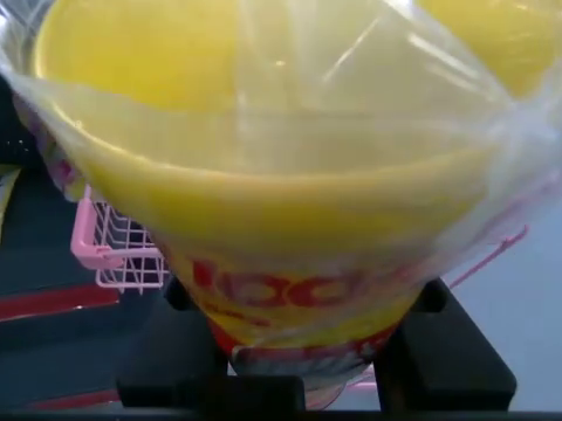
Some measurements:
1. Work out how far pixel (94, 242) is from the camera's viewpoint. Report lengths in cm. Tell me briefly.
42.4 centimetres, roughly.
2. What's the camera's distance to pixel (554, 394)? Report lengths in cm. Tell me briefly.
103.9 centimetres or so.
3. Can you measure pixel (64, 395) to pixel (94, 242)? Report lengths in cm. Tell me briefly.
65.5 centimetres
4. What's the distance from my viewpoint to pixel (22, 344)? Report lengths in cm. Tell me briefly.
Roughly 92.4 centimetres.
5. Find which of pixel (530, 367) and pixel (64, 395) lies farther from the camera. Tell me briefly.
Pixel (530, 367), I'd say.
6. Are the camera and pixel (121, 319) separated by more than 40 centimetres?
yes
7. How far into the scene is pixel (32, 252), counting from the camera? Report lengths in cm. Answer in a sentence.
It's 64.0 centimetres away.
